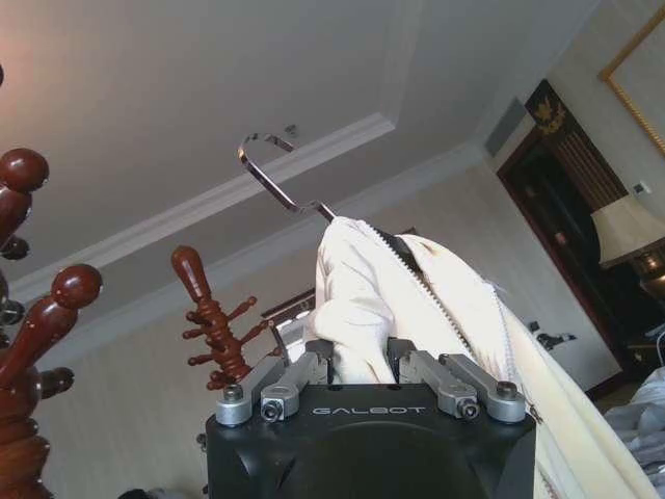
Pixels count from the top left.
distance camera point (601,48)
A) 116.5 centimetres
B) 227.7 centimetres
B)
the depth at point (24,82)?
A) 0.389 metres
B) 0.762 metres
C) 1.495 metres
C)
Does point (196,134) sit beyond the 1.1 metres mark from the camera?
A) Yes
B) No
A)
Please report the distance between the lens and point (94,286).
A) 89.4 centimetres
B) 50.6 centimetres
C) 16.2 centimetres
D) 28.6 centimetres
D)
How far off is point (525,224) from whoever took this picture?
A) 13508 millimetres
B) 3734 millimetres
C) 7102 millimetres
B)
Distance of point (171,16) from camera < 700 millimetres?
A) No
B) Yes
A)
